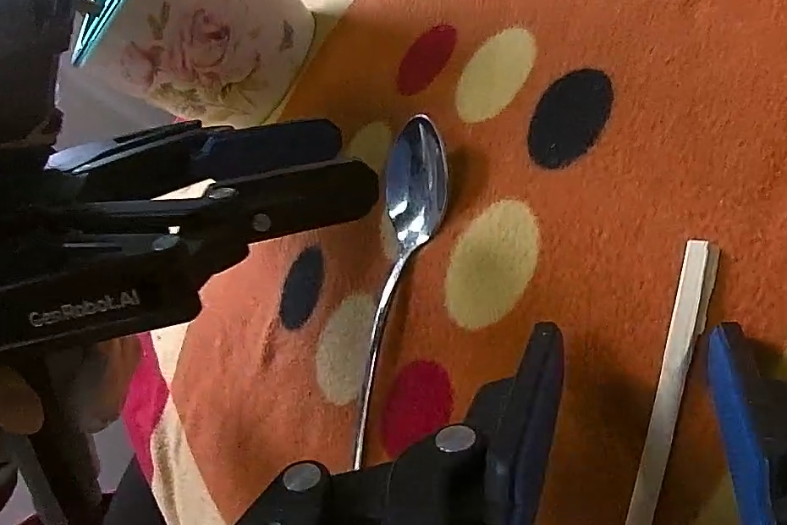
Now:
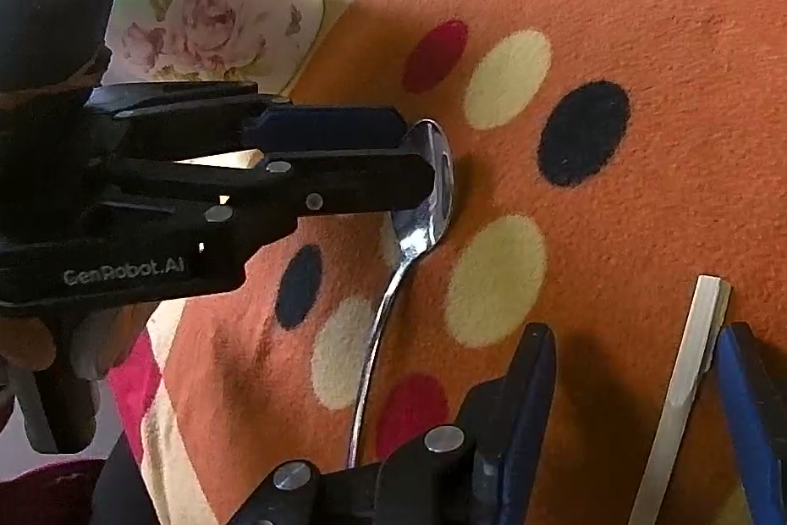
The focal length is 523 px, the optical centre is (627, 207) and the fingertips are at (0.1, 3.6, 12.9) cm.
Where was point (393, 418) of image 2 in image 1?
[399, 407]
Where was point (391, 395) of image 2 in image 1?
[395, 384]
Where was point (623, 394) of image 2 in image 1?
[621, 364]
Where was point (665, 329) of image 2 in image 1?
[659, 294]
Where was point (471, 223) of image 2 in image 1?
[467, 211]
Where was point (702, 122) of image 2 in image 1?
[684, 97]
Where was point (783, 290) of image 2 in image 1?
[771, 249]
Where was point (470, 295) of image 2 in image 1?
[469, 279]
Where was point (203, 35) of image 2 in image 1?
[199, 51]
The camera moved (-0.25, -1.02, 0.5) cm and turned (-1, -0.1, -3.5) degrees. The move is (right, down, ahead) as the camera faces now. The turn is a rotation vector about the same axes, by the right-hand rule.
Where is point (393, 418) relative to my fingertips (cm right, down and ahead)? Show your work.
In image 1: (399, 407)
Lens distortion: too large to triangulate
Depth ≈ 14.3 cm
Right of the camera ≈ -7.3 cm
Down from the camera ≈ 6.6 cm
From the fingertips = (right, down, depth) − fingertips = (-7.3, 6.6, 14.3) − (0.1, 3.6, 12.9) = (-7.4, 3.0, 1.4) cm
Would the fingertips close on that exact spot? no
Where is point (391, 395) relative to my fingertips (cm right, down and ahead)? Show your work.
In image 1: (395, 384)
Lens distortion: too large to triangulate
Depth ≈ 14.6 cm
Right of the camera ≈ -7.5 cm
Down from the camera ≈ 6.0 cm
From the fingertips = (right, down, depth) − fingertips = (-7.5, 6.0, 14.6) − (0.1, 3.6, 12.9) = (-7.6, 2.4, 1.7) cm
Would the fingertips close on that exact spot? no
